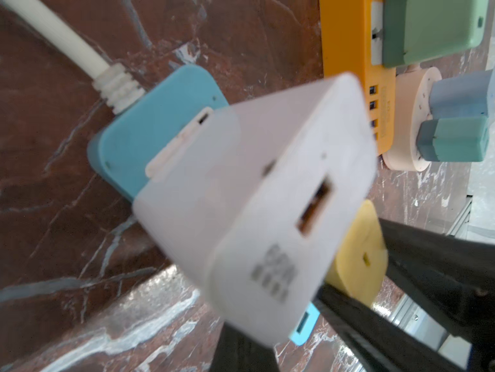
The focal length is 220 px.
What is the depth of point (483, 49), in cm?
46.1
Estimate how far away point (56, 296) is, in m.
0.087
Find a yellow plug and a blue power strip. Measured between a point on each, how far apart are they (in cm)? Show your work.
Yellow plug: at (359, 262), depth ≈ 7.6 cm
Blue power strip: at (150, 134), depth ≈ 7.2 cm
Offset across the image ≈ 8.2 cm
Depth offset = 7.6 − 7.2 = 0.4 cm
Straight-line distance = √(offset across the image² + depth offset²) = √(8.2² + 0.4²) = 8.2 cm
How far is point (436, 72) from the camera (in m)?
0.228
